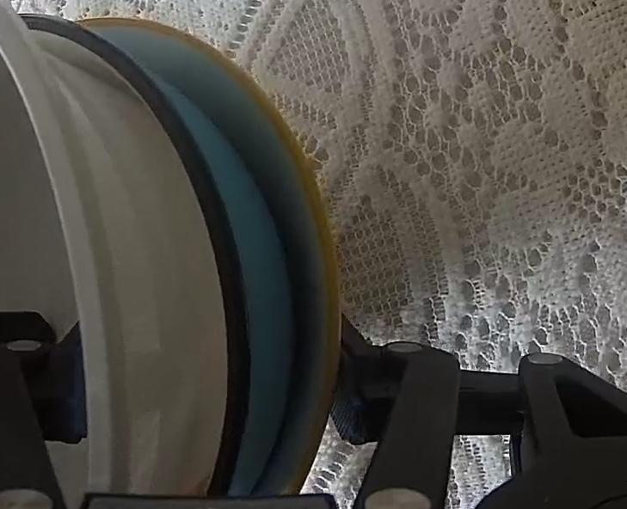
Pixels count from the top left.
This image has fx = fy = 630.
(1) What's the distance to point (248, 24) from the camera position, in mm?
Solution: 208 millimetres
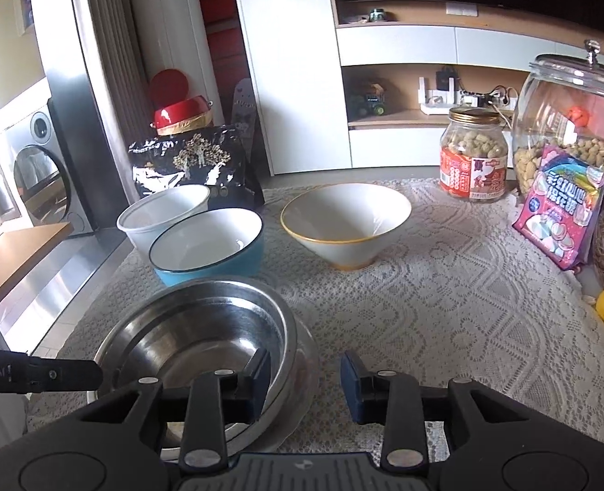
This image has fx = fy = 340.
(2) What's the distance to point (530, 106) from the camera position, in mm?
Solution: 423 millimetres
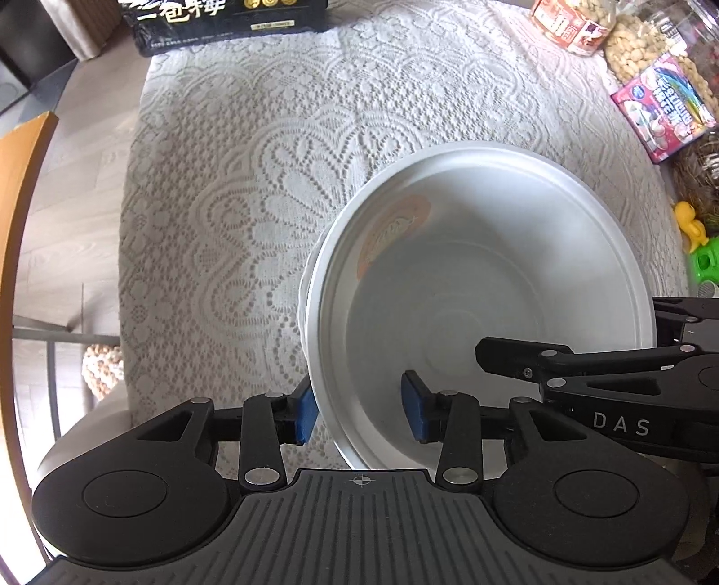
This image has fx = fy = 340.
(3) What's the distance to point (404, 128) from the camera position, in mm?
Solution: 281 millimetres
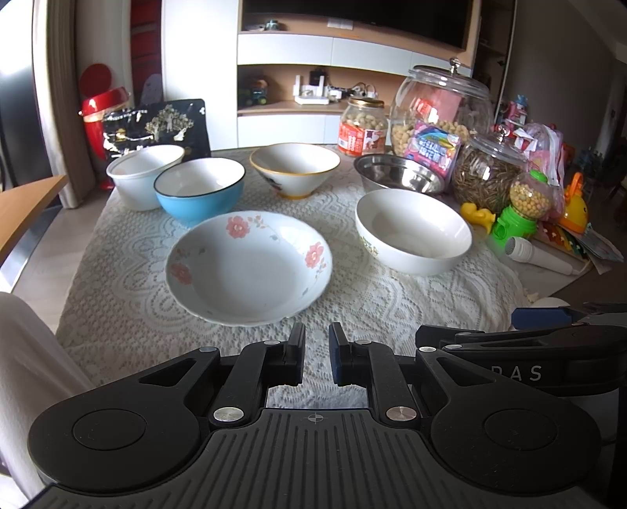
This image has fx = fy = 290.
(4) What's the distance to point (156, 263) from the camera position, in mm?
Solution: 354 millimetres
